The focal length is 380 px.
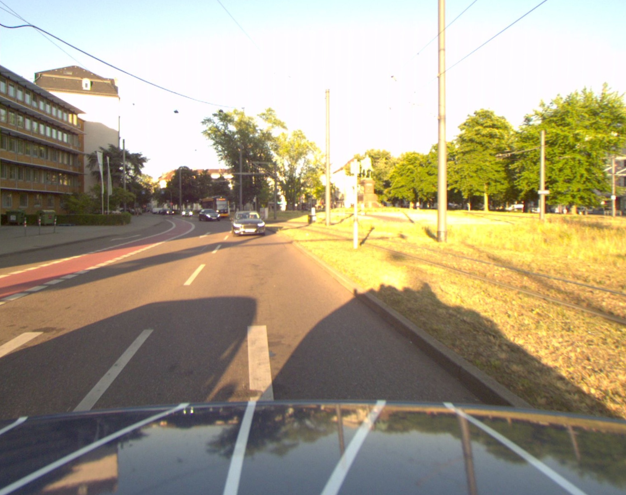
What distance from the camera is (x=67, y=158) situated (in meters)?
49.0

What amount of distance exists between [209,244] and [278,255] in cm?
591

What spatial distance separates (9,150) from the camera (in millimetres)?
36021

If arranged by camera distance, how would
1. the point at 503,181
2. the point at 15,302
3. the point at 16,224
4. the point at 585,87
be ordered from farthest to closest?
the point at 503,181, the point at 585,87, the point at 16,224, the point at 15,302

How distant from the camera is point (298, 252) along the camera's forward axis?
14165 millimetres

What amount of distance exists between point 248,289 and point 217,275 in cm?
203

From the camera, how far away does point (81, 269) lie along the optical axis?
1052cm

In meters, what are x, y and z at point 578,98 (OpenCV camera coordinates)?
(30.64, -17.84, 49.27)

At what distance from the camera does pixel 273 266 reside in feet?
35.7

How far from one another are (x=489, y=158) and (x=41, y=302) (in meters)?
64.0

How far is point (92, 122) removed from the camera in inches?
2189

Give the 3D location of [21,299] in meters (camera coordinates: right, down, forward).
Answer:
(-5.80, 1.05, 6.87)

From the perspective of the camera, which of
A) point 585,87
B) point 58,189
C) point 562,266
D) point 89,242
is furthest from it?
point 585,87

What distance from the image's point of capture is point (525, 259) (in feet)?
42.5

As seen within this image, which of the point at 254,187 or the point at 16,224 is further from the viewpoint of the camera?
the point at 254,187

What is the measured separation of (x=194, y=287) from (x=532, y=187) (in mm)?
55850

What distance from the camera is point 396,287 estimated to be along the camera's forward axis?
7849 mm

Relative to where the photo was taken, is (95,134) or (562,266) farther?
(95,134)

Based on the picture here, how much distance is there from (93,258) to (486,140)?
60.0 metres

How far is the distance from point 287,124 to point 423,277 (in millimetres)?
66445

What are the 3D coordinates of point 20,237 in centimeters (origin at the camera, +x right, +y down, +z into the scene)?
(-1681, -51, 1952)

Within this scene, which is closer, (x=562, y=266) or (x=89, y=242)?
(x=562, y=266)

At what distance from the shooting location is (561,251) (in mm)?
15097
